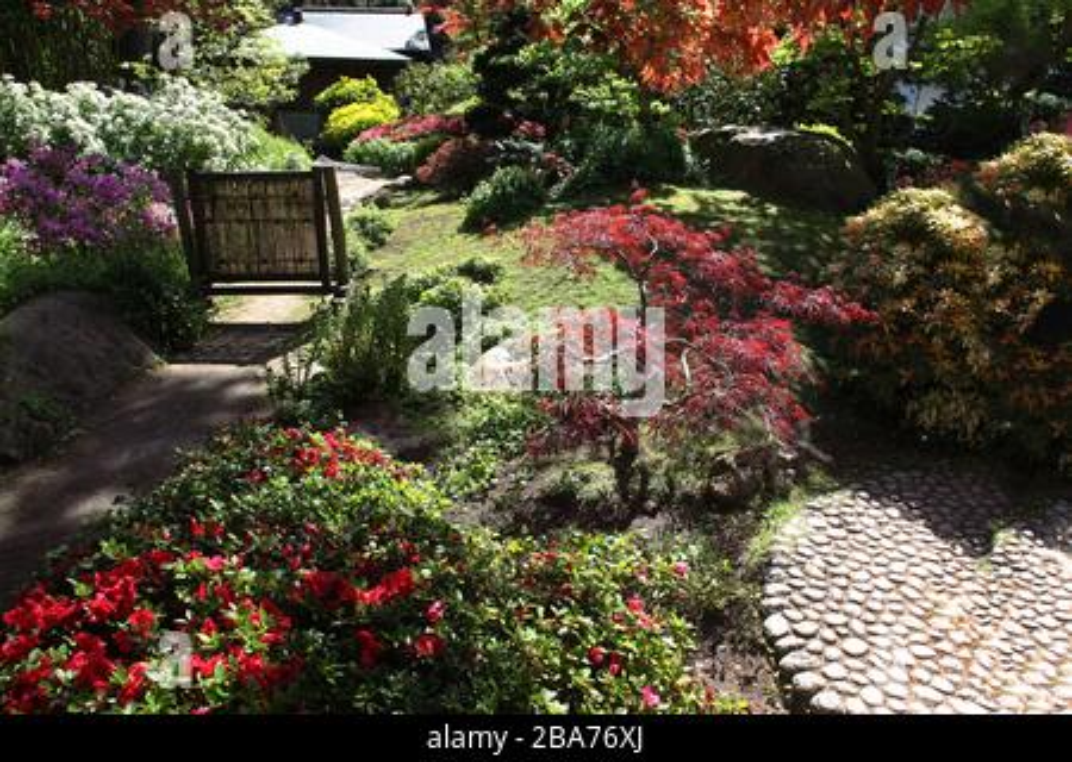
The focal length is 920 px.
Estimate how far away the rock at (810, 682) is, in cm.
460.5
